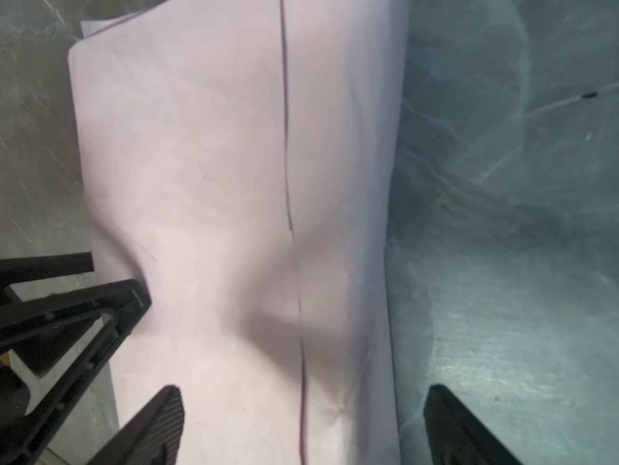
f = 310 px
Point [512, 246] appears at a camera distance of 13.2 cm.
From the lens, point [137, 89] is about 11.5 cm away.
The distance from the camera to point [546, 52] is 11.6 cm.
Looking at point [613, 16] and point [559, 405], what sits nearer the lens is point [613, 16].
